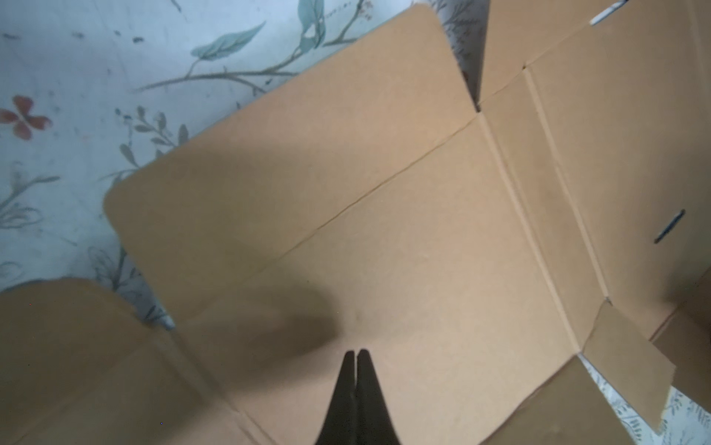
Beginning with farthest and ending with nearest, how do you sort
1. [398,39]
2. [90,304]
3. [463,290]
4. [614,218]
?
[614,218] > [463,290] > [398,39] > [90,304]

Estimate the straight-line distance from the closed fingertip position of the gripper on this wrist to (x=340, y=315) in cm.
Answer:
2.1

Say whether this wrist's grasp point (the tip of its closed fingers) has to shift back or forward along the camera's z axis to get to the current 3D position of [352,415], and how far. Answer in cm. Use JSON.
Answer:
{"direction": "back", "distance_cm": 2.9}

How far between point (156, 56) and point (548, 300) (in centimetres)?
21.5

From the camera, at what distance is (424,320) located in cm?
12.1

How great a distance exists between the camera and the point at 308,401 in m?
0.109

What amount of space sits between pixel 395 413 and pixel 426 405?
1.7 centimetres

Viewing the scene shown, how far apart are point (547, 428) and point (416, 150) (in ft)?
0.544

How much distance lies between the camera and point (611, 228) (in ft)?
0.530

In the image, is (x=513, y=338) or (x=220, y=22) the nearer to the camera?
(x=220, y=22)

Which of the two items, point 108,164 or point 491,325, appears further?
point 491,325

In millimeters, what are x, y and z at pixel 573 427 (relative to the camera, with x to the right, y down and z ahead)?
(123, 108, 141)

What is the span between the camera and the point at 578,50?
0.464 feet

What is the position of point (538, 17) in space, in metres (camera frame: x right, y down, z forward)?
(0.093, -0.097, 0.127)

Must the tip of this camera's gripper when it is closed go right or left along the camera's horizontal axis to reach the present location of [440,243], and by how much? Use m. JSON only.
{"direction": "right", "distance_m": 0.042}

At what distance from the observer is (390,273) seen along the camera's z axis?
0.114 m

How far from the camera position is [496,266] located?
0.132 meters

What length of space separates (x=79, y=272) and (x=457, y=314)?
0.154 metres

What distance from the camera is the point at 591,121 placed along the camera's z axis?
0.491 feet

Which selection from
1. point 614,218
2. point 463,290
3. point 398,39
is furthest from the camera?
point 614,218

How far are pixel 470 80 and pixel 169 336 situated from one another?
0.167 meters

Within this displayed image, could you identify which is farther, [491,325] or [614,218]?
[614,218]

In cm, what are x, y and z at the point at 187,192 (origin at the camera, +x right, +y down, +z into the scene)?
(-6.1, -1.0, 9.0)

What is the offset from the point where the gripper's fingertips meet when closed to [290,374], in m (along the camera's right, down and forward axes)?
(-0.027, 0.009, 0.011)

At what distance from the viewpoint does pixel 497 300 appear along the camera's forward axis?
13.4 cm

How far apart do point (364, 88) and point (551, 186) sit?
0.119m

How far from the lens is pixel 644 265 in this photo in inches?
6.91
